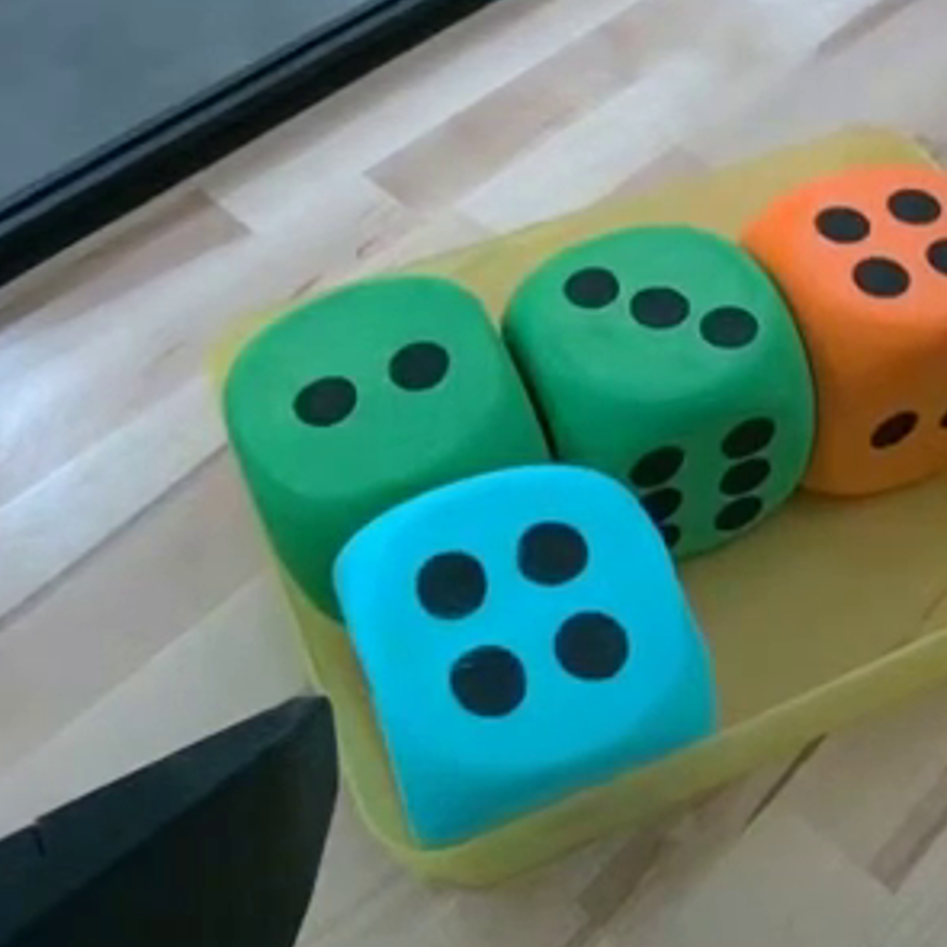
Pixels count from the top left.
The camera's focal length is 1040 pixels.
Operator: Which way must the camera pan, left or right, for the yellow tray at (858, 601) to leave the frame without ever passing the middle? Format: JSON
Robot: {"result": "left"}
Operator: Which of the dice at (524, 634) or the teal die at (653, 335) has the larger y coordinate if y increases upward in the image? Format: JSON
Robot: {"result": "the teal die"}
